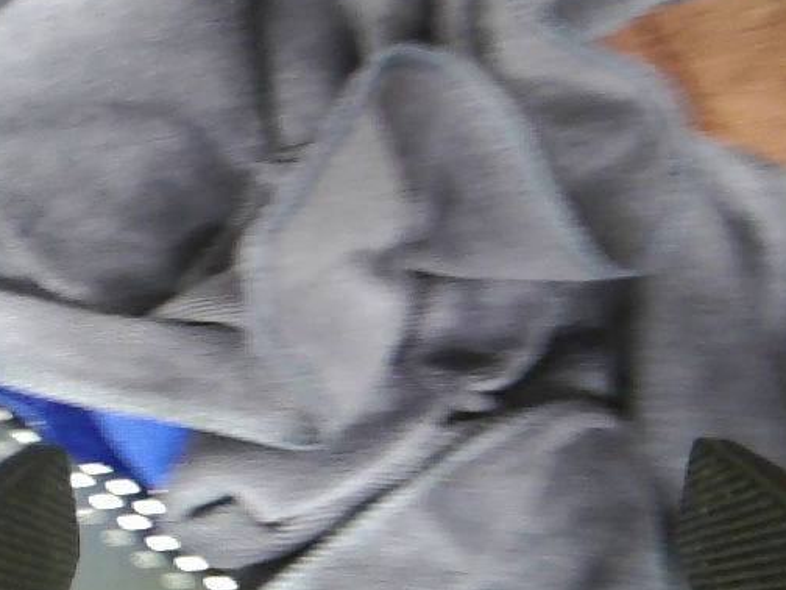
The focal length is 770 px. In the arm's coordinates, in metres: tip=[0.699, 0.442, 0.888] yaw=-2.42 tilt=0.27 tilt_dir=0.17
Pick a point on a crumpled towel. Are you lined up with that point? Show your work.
Crumpled towel: at (395, 267)
Going straight down, the gripper lands at: (454, 331)
Gap right in the picture: about -0.014 m
Gap up in the picture: about 0.022 m
Picture right, in the arm's axes = (cos(yaw), sin(yaw)) = (cos(-2.42), sin(-2.42)) = (-0.751, -0.661)
Picture up, in the arm's axes = (-sin(yaw), cos(yaw)) = (0.661, -0.751)
Move = gap right * picture right + gap up * picture up = -0.014 * (-0.751, -0.661) + 0.022 * (0.661, -0.751) = (0.025, -0.007) m
Goal = tip + move = (0.699, 0.442) + (0.025, -0.007) = (0.724, 0.435) m
Length of the move = sqrt(0.025^2 + (-0.007)^2) = 0.026 m
Lined up (within 0.02 m)? 0.026 >= 0.02, so no
